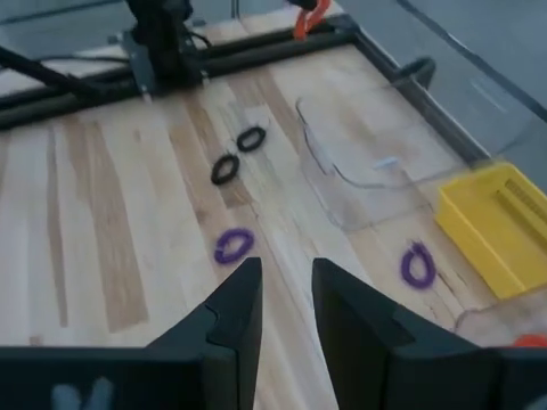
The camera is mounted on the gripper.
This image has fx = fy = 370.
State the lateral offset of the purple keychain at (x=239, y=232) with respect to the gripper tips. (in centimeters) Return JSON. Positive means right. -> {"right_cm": -2.8}
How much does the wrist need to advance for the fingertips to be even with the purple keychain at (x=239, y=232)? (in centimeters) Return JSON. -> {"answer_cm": 34.5}
